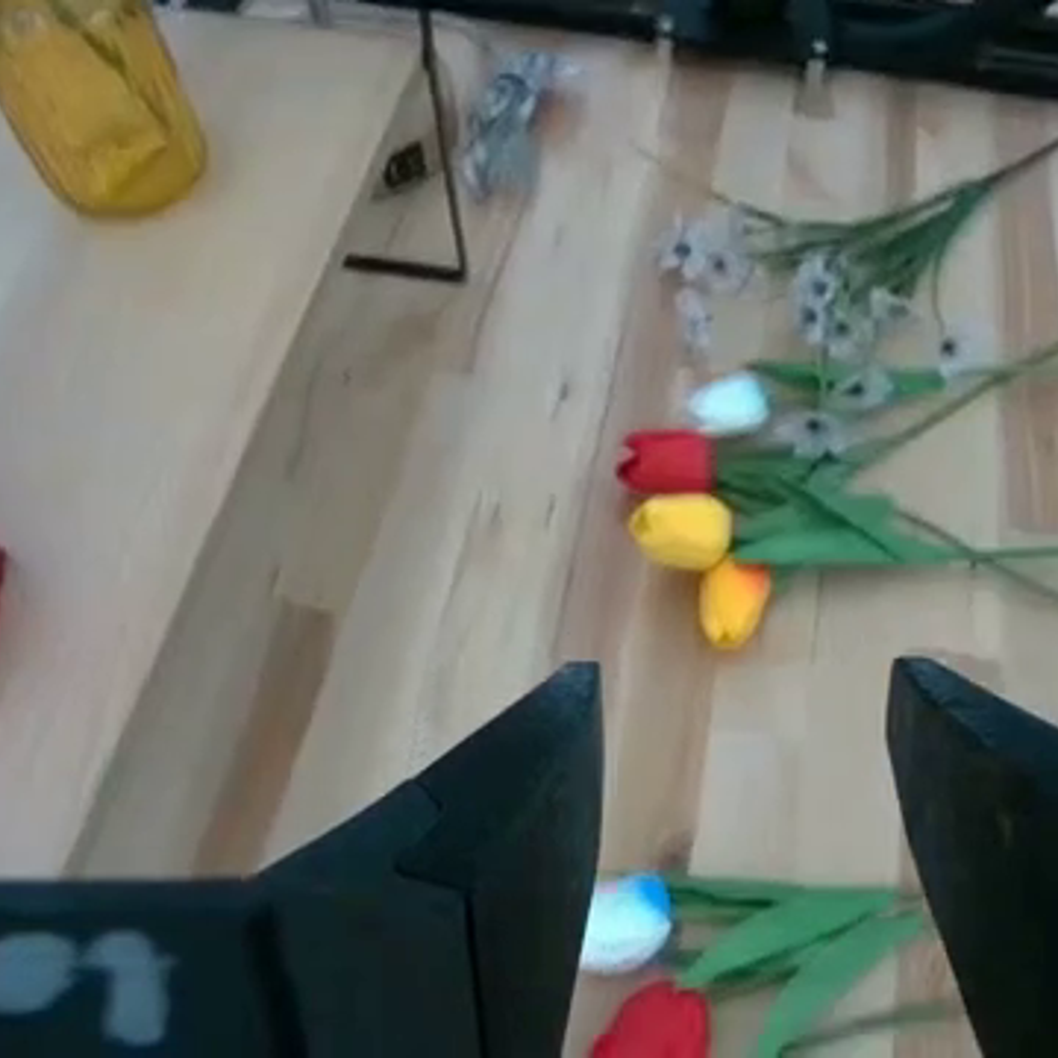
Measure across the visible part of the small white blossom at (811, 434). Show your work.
True span ≈ 3.7 cm
Edge pixels: (771, 434), (844, 434)
Apparent span = 844 - 771 = 73 px
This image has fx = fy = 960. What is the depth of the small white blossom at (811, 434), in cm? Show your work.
Depth = focal length · true span / apparent span = 960 · 3.7 / 73 = 48.7 cm
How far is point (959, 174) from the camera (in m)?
0.630
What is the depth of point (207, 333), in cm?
33.8
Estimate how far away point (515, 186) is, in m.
0.599
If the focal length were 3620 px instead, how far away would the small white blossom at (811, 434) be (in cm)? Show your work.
Depth = focal length · true span / apparent span = 3620 · 3.7 / 73 = 183.5 cm
